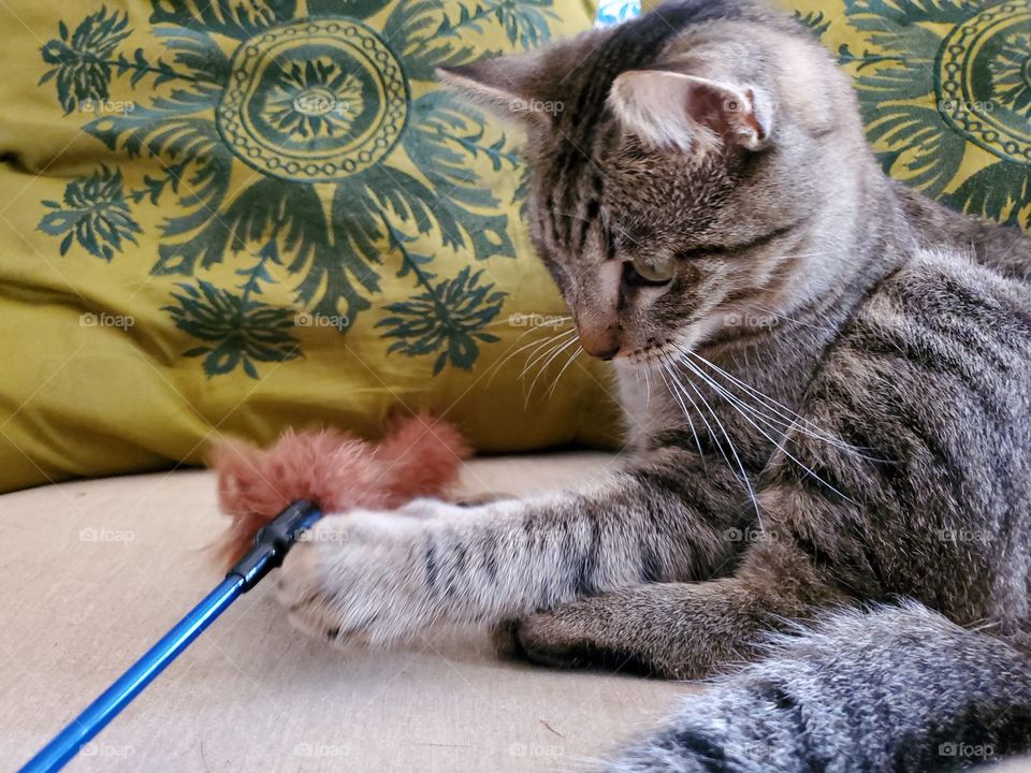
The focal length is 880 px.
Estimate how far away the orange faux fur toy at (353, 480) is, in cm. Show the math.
Opposite edges: (216, 484), (468, 456)
Physical size ≈ 9.0 cm
Size in the image = √((468 − 216)² + (484 − 456)²) = 254 px
Distance from the camera = focal length × physical size / size in the image = 880 × 9.0 / 254 = 31.2 cm
